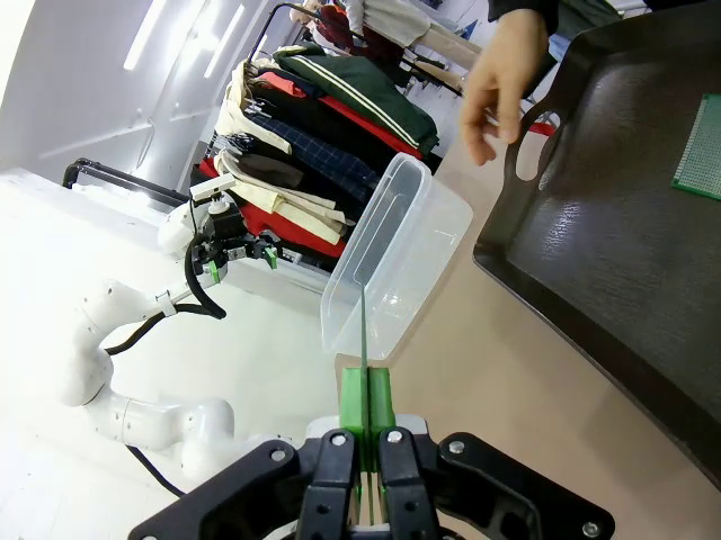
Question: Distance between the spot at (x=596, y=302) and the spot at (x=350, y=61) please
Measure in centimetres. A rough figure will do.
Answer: Roughly 153 centimetres.

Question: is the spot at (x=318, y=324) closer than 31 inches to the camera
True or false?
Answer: False.

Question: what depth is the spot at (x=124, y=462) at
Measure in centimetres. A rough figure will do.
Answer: Roughly 219 centimetres.

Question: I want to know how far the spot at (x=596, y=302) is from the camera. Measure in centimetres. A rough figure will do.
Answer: Roughly 29 centimetres.

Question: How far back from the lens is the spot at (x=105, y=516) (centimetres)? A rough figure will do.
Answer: Roughly 208 centimetres.

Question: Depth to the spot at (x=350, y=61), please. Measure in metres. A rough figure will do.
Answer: Roughly 1.50 metres.

